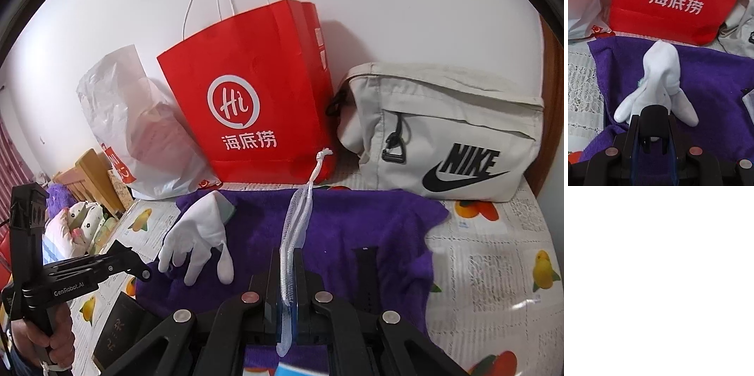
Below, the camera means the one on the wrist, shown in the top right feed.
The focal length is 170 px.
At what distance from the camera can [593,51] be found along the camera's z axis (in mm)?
215

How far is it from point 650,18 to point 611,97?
0.566 feet

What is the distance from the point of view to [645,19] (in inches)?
11.15

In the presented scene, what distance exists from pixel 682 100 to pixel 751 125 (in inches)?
5.84

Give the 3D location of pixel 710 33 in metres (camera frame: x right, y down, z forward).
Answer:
(0.108, -0.125, 0.325)

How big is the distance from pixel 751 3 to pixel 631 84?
11.99 inches

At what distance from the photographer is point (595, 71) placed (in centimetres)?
23.7

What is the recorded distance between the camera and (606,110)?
0.181m

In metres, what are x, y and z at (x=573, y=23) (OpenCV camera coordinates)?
(-0.138, -0.109, 0.217)

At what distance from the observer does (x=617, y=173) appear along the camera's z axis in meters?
0.069

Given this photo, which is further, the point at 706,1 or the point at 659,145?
the point at 706,1

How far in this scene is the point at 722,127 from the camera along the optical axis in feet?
0.824

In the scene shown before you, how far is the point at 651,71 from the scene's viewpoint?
0.189 meters

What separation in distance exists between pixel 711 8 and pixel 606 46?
204 mm

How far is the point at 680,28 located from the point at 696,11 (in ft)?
0.158

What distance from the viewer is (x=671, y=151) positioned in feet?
0.286

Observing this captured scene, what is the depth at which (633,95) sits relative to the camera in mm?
181

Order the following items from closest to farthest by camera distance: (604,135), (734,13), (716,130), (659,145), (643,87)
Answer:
(604,135) < (643,87) < (659,145) < (716,130) < (734,13)

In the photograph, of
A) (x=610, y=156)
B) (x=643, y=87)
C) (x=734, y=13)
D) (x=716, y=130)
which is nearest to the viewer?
(x=610, y=156)

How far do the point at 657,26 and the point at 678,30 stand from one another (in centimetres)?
4.4

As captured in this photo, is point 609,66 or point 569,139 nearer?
point 569,139

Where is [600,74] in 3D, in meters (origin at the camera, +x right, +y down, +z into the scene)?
(-0.078, -0.023, 0.202)

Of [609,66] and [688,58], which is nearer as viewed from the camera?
[609,66]
